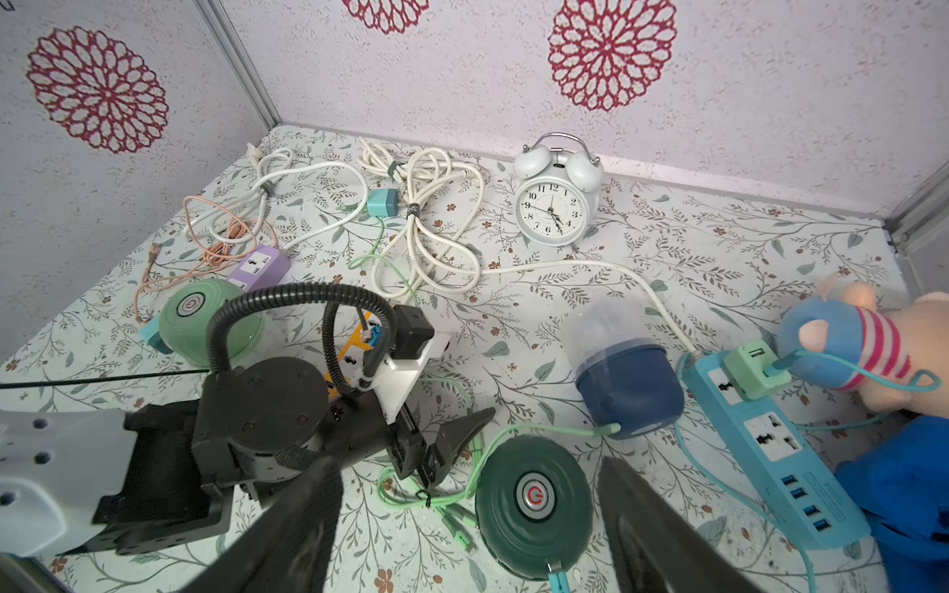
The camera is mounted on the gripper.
Depth to the green charging plug seen at x=746, y=363, please. Answer: around 0.306 metres
Left/right offset of the green charging plug seen at x=746, y=363 with respect to the end effector? Answer: right 0.253 metres
